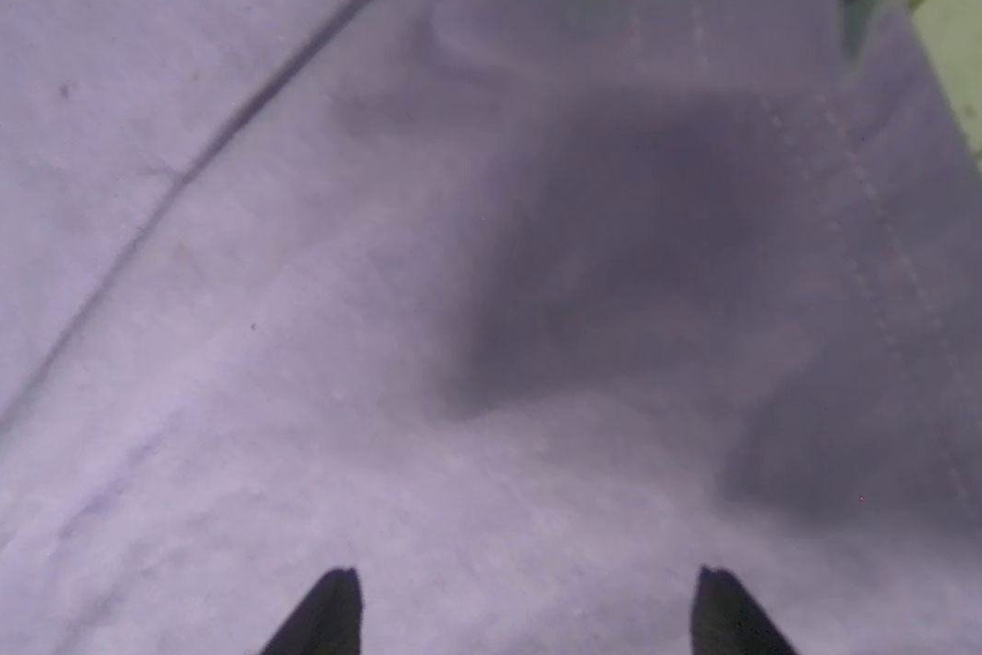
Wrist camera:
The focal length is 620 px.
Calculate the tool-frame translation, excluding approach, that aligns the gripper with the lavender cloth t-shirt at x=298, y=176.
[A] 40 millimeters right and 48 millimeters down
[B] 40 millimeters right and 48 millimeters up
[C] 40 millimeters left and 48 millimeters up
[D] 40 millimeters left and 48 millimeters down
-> [C]
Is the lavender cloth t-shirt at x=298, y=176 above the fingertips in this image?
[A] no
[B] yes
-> [B]
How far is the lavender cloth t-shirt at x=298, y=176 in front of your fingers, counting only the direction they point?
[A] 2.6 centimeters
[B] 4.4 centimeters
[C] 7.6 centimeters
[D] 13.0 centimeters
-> [B]
